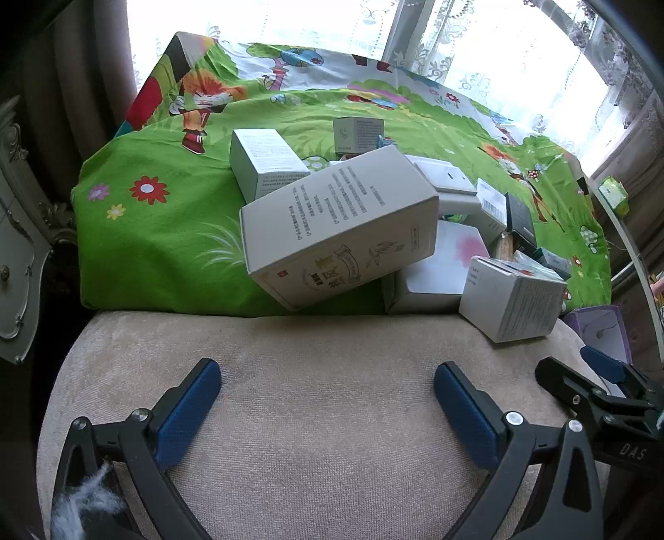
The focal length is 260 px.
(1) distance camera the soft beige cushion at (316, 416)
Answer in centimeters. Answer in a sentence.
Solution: Measured from the camera, the soft beige cushion at (316, 416) is 8.9 centimeters away.
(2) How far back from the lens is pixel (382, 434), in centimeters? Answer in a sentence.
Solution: Pixel (382, 434) is at a depth of 8.3 centimeters.
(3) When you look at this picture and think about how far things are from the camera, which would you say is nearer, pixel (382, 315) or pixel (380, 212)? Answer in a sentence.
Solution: Of pixel (382, 315) and pixel (380, 212), the shallower in depth is pixel (380, 212).
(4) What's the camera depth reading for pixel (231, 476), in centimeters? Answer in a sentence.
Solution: The distance between the camera and pixel (231, 476) comes out to 6.6 centimeters.
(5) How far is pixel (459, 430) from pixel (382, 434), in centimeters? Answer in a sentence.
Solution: Measured in 3D, the distance from pixel (459, 430) to pixel (382, 434) is 3.0 centimeters.
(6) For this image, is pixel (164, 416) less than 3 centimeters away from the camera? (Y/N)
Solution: N
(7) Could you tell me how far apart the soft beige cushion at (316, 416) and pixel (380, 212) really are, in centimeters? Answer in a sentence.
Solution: From the soft beige cushion at (316, 416) to pixel (380, 212) it is 8.9 centimeters.
